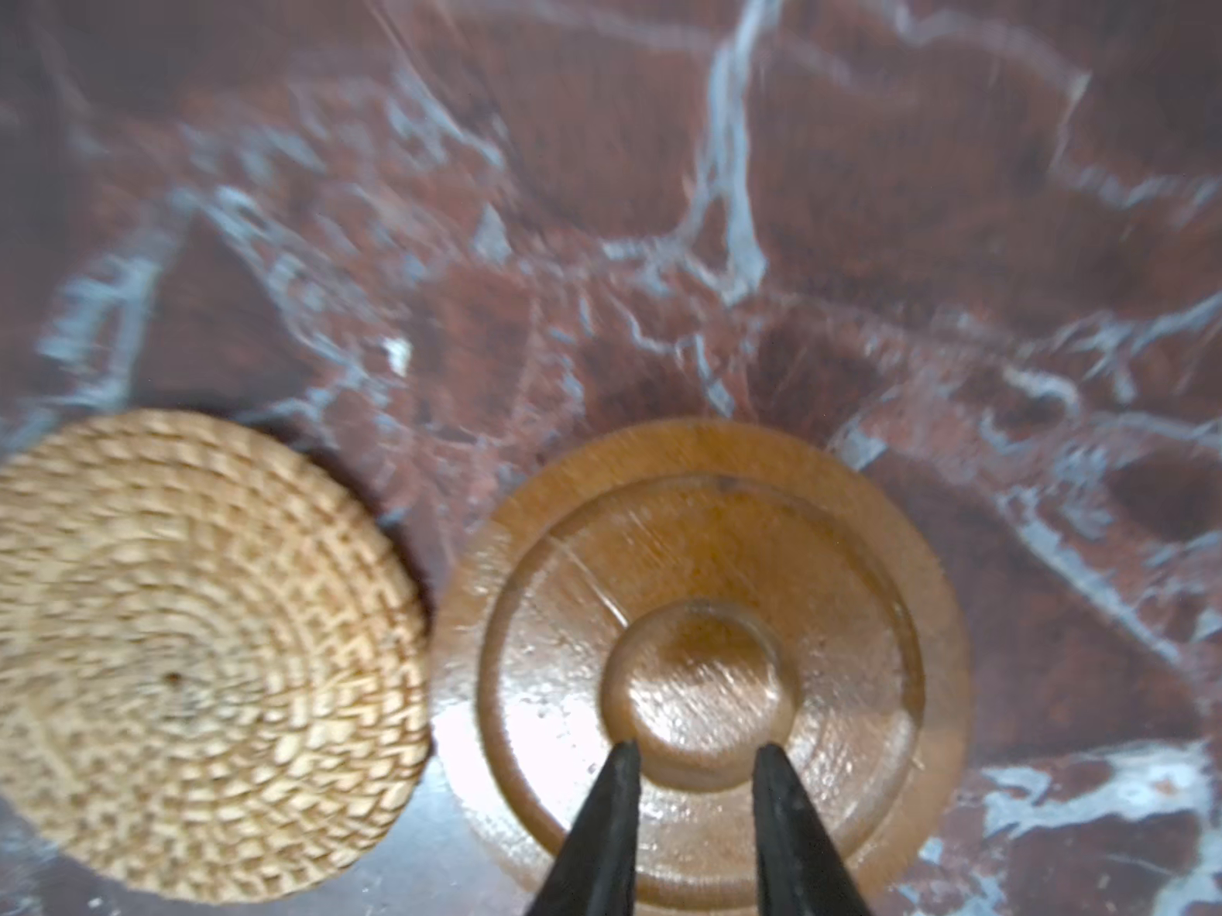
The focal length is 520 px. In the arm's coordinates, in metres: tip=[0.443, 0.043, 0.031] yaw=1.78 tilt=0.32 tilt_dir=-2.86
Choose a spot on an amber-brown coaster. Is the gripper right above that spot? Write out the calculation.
Amber-brown coaster: at (696, 598)
Going straight down, the gripper lands at: (685, 719)
Gap right in the picture ≈ 0.002 m
Gap up in the picture ≈ 0.024 m
Picture right, in the arm's axes = (cos(yaw), sin(yaw)) = (cos(1.78), sin(1.78)) = (-0.208, 0.978)
Picture up, in the arm's axes = (-sin(yaw), cos(yaw)) = (-0.978, -0.208)
Move = gap right × picture right + gap up × picture up = 0.002 × (-0.208, 0.978) + 0.024 × (-0.978, -0.208) = (-0.024, -0.003) m
Target = tip + move = (0.443, 0.043) + (-0.024, -0.003) = (0.419, 0.040) m
Length of the move = √((-0.024)² + (-0.003)²) = 0.024 m
Lined up (within 0.02 m)? 0.024 ≥ 0.02, so no
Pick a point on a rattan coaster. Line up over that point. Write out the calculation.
Rattan coaster: at (195, 624)
Going straight down, the gripper lands at: (685, 719)
Gap right in the picture ≈ -0.105 m
Gap up in the picture ≈ 0.016 m
Picture right, in the arm's axes = (cos(yaw), sin(yaw)) = (cos(1.78), sin(1.78)) = (-0.208, 0.978)
Picture up, in the arm's axes = (-sin(yaw), cos(yaw)) = (-0.978, -0.208)
Move = gap right × picture right + gap up × picture up = -0.105 × (-0.208, 0.978) + 0.016 × (-0.978, -0.208) = (0.006, -0.106) m
Target = tip + move = (0.443, 0.043) + (0.006, -0.106) = (0.449, -0.063) m
Length of the move = √(0.006² + (-0.106)²) = 0.106 m
Already lined up (within 0.02 m)? 0.106 ≥ 0.02, so no
